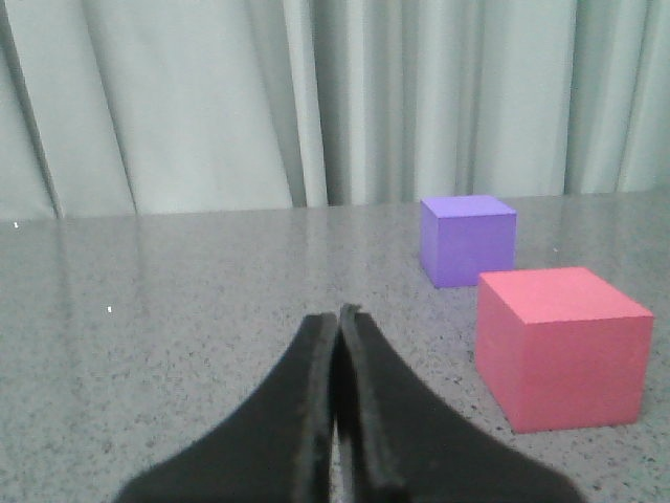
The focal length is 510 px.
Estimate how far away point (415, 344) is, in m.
0.325
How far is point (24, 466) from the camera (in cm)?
23.6
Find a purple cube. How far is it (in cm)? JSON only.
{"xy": [468, 239], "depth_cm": 39.3}
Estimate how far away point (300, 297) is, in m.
0.400
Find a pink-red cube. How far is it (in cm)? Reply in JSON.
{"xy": [564, 347], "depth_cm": 23.2}
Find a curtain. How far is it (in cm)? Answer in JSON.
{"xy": [210, 105], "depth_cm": 61.1}
